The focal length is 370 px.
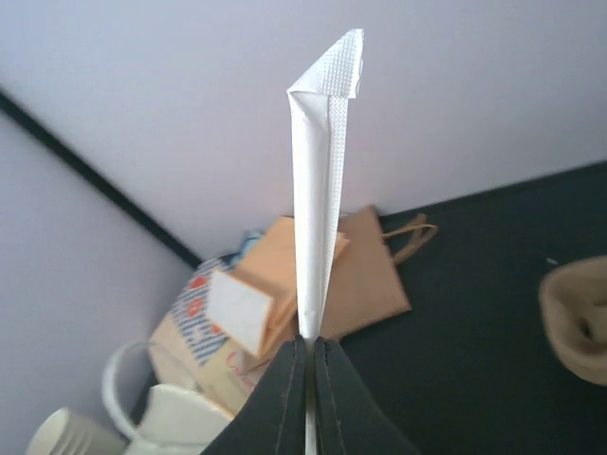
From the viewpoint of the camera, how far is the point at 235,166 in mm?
752

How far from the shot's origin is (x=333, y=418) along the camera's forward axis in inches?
2.42

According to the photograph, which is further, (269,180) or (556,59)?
(269,180)

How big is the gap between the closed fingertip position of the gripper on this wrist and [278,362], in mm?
18

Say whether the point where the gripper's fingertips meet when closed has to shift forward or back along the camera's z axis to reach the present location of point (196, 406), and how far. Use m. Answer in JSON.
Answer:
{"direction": "forward", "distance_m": 0.205}

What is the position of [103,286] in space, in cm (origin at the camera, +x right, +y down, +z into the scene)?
(-46.1, 13.7, 86.8)

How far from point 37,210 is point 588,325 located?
96.2cm

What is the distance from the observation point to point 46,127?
2.642 ft

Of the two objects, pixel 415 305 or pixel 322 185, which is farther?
pixel 415 305

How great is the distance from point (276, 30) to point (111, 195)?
24.07 inches

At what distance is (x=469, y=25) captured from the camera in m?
0.461

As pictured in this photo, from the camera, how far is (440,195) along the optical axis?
68.0 cm

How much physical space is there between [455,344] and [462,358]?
0.83 inches

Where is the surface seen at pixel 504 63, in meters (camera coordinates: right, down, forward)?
(0.270, -0.217, 0.484)

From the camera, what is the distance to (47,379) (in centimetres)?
74.2

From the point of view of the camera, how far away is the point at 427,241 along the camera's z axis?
2.053ft

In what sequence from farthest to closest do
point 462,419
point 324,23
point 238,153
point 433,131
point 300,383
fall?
point 238,153 > point 433,131 > point 324,23 > point 462,419 > point 300,383

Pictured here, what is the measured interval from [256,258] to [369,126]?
13.79 inches

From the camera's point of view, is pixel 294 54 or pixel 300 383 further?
pixel 294 54

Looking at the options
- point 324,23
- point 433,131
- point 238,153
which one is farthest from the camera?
point 238,153

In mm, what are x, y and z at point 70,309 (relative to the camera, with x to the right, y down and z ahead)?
(-500, 176, 802)

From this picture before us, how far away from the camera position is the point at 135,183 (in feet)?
2.891

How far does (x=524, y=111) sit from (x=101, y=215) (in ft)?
2.941

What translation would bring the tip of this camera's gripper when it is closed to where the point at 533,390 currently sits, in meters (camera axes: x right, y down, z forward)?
(0.253, 0.143, 0.306)

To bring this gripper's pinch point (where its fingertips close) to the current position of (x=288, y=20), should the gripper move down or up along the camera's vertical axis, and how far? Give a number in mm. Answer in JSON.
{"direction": "up", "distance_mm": 321}

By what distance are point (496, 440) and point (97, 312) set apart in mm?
811

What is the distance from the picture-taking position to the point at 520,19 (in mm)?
442
